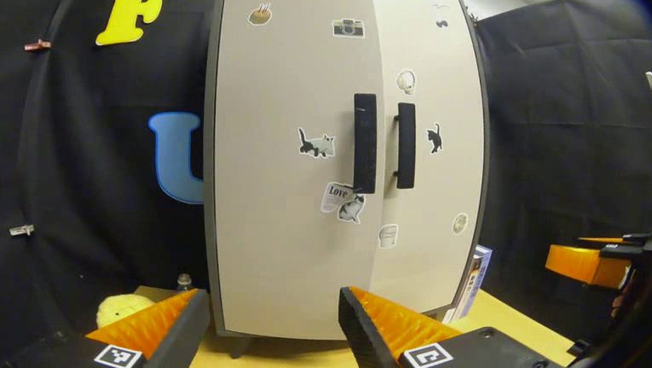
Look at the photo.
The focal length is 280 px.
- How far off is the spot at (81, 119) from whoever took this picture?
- 55.4 centimetres
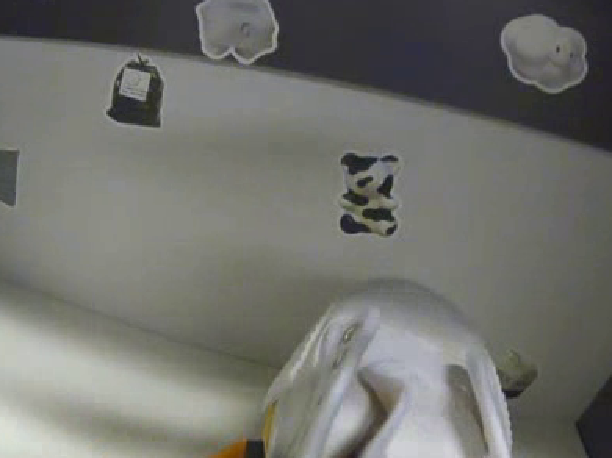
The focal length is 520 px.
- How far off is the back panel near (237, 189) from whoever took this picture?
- 27.7 centimetres
